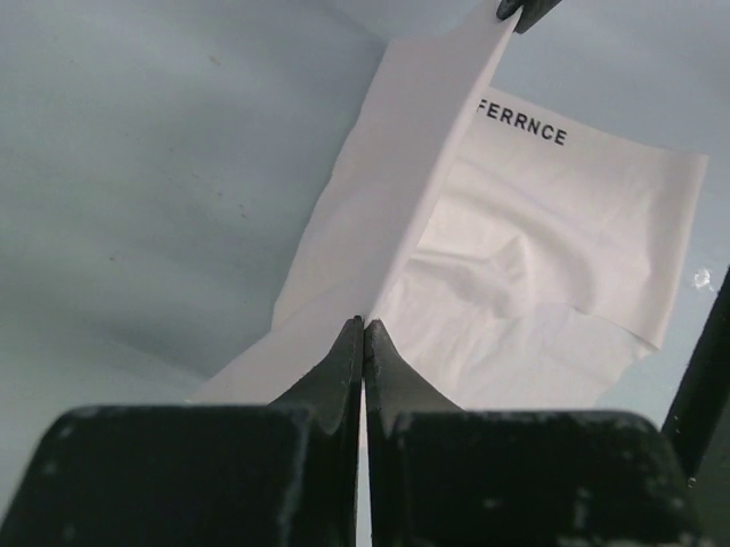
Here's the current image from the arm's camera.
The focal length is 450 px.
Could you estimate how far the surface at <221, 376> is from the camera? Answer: The camera is 22.5cm from the surface at <221, 376>.
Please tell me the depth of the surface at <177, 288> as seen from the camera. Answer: Close to 22.3cm.
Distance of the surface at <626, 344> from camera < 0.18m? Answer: no
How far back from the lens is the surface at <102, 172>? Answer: Around 21.1cm.
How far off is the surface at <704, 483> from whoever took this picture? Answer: I'd say 28.6cm.
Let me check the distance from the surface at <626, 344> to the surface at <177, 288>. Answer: About 25.9cm.
